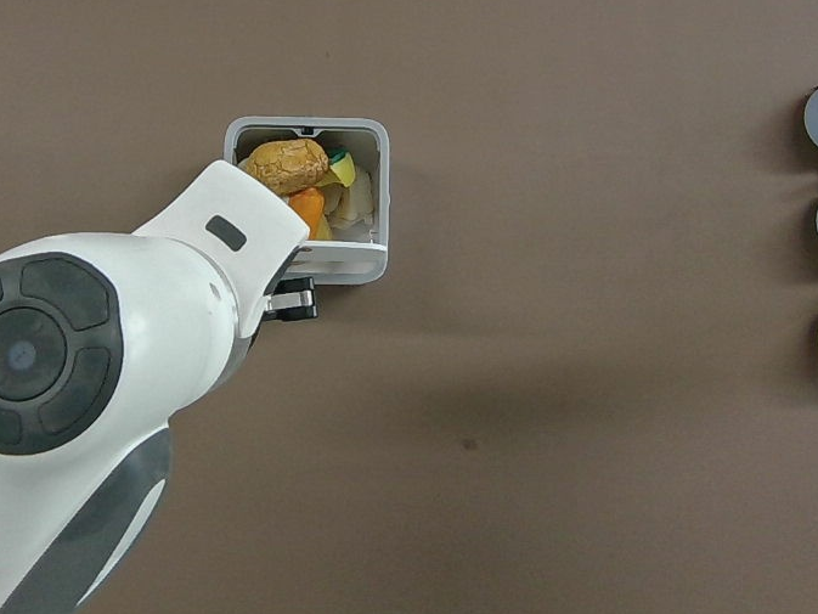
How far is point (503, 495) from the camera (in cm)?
84.8
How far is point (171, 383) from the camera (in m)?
0.338
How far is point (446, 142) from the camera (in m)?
0.893
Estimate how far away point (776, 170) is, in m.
0.892
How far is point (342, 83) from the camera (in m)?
0.898
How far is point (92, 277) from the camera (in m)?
0.304
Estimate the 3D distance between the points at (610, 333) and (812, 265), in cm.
22.9
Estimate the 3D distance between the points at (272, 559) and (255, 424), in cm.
13.2
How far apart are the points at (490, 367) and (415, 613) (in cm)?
25.3
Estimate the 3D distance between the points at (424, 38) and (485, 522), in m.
0.510
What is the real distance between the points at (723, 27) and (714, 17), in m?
0.015
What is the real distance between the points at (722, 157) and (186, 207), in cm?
67.7
